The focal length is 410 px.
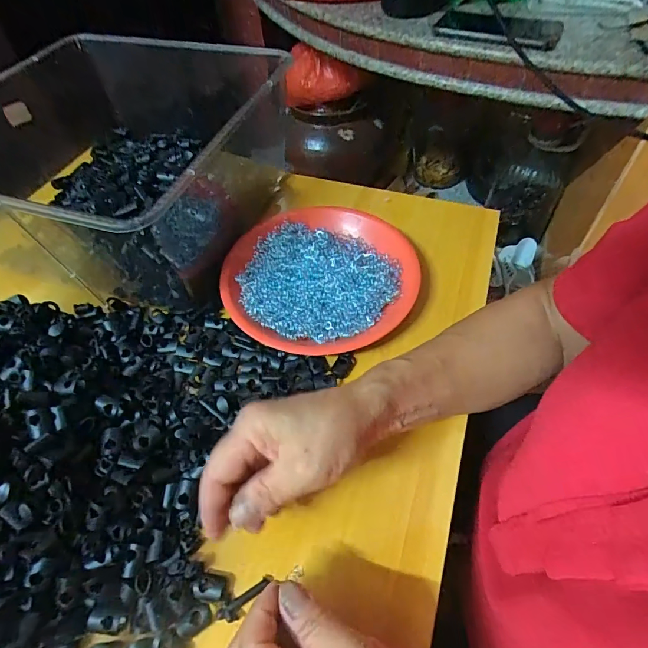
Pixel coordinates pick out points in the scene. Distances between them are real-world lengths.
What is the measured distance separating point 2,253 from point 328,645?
481 millimetres

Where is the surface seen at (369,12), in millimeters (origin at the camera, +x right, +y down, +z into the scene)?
(76, -512, 673)

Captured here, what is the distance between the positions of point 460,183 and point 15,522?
1314 mm

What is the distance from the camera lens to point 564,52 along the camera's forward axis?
21.43 inches

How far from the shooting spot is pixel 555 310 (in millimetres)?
330

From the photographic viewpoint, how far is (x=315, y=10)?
679 mm

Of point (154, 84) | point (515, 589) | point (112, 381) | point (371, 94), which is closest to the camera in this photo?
point (515, 589)

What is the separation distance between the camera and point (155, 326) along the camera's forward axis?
0.394m

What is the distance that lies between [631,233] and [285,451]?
0.903 feet

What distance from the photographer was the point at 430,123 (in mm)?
1096

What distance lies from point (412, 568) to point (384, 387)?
127 millimetres

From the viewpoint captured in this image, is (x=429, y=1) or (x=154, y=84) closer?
(x=154, y=84)

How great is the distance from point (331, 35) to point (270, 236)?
0.474 metres

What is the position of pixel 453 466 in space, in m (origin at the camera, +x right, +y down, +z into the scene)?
(0.099, 0.108, 0.313)

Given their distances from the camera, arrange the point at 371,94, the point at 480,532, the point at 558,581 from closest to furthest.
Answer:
the point at 558,581 < the point at 480,532 < the point at 371,94

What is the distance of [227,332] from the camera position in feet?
1.299

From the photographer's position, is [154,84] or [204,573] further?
[154,84]

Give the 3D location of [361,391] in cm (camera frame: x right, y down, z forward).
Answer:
(2.4, 4.3, 26.4)

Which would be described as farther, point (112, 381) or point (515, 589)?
point (112, 381)

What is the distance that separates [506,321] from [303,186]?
0.324 m

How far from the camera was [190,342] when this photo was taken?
38.9cm

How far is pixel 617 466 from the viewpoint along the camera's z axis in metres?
0.199

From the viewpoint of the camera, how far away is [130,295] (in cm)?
41.9
